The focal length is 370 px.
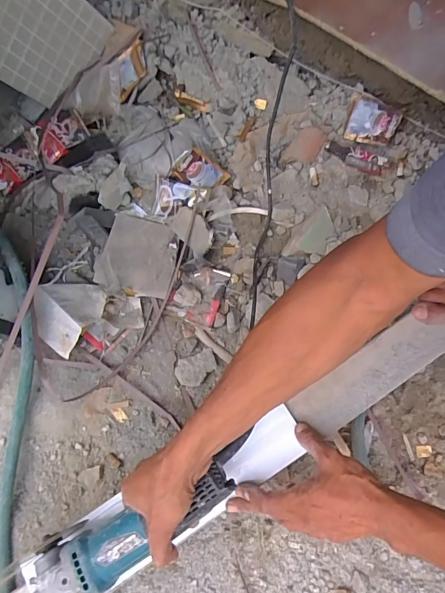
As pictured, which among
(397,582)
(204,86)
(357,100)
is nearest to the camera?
(397,582)

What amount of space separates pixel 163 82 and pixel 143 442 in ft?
2.143

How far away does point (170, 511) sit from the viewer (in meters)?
0.388

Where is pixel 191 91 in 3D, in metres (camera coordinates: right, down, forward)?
(-0.057, -0.388, 0.699)

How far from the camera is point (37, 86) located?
68.5cm

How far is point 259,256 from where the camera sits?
64.7 centimetres

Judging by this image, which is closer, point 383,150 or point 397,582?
point 397,582

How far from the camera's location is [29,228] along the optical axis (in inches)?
27.34

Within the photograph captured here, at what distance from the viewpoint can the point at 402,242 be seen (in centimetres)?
25.8

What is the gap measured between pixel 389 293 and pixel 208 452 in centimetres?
23.7

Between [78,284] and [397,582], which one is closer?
[397,582]

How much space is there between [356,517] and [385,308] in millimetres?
248

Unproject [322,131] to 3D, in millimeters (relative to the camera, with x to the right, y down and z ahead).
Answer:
(175, -288, 643)

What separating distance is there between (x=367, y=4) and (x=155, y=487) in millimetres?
707

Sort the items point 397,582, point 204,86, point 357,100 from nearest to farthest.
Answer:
point 397,582, point 357,100, point 204,86

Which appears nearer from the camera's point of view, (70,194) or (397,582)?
(397,582)

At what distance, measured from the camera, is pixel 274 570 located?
1.712ft

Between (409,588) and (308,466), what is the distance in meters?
0.199

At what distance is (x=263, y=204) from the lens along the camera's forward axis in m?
0.661

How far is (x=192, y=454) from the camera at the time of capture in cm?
38.2

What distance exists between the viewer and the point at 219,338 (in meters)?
0.635

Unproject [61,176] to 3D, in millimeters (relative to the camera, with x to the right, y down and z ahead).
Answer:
(-283, -211, 659)

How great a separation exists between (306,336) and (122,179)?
480 millimetres
